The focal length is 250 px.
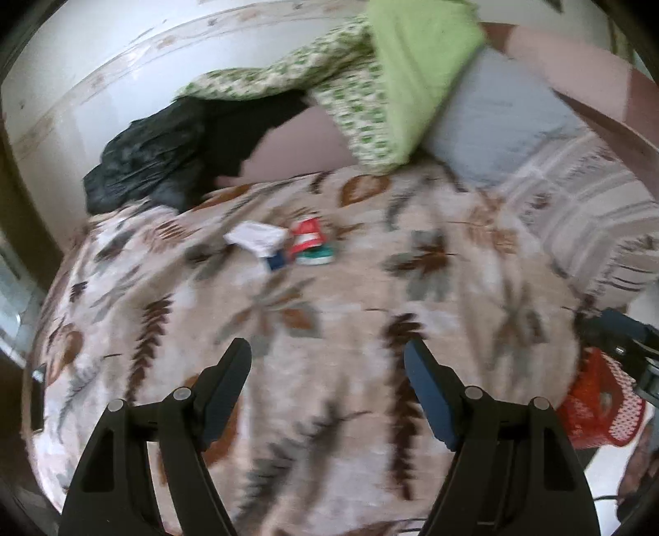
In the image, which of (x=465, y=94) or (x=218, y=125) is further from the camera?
(x=218, y=125)

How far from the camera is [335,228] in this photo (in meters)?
0.46

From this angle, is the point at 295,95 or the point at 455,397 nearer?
the point at 455,397

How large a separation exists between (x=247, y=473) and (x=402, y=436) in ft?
0.54

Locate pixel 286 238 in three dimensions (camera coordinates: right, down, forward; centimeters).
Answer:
(-6.3, -5.4, 37.2)

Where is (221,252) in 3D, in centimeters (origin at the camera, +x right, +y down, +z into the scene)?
(-18.7, -4.0, 41.6)

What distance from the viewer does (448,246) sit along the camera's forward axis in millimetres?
393

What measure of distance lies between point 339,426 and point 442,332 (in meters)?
0.17

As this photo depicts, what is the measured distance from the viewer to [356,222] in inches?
18.20

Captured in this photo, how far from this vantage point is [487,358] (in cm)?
25.1

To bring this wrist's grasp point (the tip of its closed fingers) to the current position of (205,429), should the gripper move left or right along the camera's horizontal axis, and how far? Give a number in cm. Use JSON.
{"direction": "left", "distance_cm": 3.8}

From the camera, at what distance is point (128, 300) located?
0.32 m

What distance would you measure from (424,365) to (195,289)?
1.211 ft

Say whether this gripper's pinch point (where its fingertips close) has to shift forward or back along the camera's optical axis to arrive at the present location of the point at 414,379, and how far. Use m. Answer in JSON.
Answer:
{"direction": "back", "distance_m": 0.034}

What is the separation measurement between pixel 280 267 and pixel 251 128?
42.8 cm

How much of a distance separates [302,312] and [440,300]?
7.37 inches

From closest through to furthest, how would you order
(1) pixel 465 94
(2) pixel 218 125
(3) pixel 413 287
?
(3) pixel 413 287, (1) pixel 465 94, (2) pixel 218 125

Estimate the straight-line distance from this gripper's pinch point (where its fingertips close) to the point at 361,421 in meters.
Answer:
0.15

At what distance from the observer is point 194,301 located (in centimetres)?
34.9

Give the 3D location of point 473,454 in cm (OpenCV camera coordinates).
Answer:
(3.7, 4.6, 4.5)

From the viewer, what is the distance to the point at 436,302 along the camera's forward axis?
0.32 metres

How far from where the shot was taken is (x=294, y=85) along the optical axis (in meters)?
0.53

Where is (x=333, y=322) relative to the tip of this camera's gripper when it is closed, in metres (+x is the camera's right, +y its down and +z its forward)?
(0.007, 0.026, 0.189)

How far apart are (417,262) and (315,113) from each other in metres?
0.49

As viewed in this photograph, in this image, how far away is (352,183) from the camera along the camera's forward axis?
56.7 cm

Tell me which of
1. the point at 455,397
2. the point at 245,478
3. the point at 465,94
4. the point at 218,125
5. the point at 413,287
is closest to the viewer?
the point at 455,397

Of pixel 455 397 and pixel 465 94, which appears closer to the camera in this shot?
pixel 455 397
